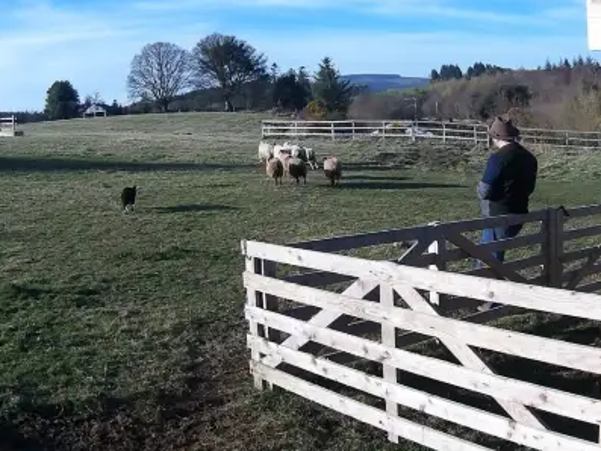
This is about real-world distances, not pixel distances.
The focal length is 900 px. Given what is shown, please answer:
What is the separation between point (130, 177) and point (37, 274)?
14.6 meters

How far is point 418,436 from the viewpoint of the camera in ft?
19.6

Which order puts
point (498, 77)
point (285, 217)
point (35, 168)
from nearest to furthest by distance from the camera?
1. point (285, 217)
2. point (35, 168)
3. point (498, 77)

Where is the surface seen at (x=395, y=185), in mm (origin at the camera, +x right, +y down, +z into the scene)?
(2643, -1118, 24611)

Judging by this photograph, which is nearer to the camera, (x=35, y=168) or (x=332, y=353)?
(x=332, y=353)

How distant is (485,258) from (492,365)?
4.07ft

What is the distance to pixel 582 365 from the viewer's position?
486 cm

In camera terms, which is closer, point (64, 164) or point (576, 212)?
point (576, 212)

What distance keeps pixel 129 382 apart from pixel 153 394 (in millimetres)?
374

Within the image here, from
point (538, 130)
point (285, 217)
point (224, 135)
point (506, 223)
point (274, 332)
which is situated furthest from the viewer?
point (224, 135)

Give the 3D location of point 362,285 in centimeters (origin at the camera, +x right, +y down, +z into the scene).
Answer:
(45, 43, 650)

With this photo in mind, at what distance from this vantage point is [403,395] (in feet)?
20.1

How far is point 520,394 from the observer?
5.25 meters

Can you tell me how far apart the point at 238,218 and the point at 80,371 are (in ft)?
30.2

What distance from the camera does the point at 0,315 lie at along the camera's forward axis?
32.3 feet

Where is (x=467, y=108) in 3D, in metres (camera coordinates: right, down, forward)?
(10.43, -7.34, 55.17)

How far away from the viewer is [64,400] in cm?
733

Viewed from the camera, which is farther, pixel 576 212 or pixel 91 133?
pixel 91 133

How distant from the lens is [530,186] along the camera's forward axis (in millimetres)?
10179

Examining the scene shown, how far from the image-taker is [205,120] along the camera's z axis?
62.5 meters

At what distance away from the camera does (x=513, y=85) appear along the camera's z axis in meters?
57.0

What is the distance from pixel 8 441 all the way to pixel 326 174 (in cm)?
1887

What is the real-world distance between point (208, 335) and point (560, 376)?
3.49 m
